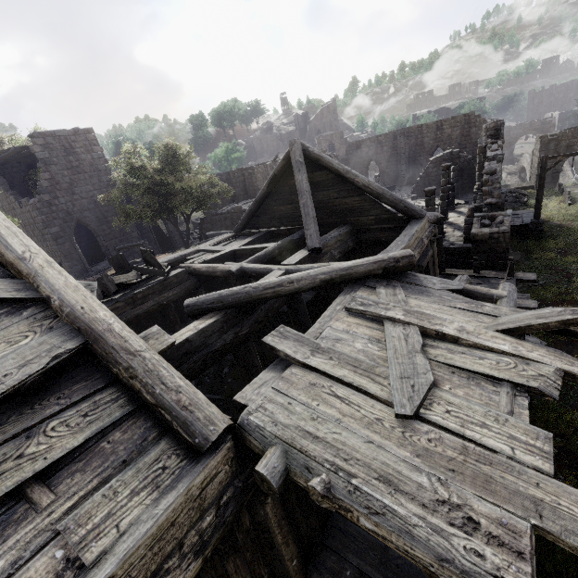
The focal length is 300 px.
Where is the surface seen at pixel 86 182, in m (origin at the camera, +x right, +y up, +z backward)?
(-14.93, 7.89, -21.91)

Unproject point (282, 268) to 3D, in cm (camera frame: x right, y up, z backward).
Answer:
(-16, 56, -794)

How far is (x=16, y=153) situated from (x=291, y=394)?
27430mm

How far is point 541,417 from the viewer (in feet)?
24.7

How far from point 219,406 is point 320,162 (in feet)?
29.8

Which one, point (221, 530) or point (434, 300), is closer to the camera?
point (221, 530)

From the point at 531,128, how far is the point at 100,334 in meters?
73.8

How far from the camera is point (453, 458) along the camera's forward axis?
2796 mm

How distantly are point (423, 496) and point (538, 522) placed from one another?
84 centimetres

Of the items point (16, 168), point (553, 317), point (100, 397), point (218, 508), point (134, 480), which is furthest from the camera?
point (16, 168)

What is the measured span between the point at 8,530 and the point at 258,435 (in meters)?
2.11

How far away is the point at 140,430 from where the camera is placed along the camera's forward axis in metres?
3.11

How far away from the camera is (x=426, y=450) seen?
2868 millimetres

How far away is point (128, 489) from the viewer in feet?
8.73

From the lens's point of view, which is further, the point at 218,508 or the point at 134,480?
the point at 218,508

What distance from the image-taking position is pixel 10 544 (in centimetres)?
228

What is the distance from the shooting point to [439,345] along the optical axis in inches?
163

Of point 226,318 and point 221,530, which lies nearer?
point 221,530

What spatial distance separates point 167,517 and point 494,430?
3.22m

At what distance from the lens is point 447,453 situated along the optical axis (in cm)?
284

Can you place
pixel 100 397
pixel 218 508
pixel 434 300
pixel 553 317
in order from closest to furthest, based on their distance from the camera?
pixel 218 508, pixel 100 397, pixel 553 317, pixel 434 300

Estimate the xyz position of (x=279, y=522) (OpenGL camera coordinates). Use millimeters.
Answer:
(-119, -2882, -3625)

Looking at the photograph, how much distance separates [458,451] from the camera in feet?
9.33
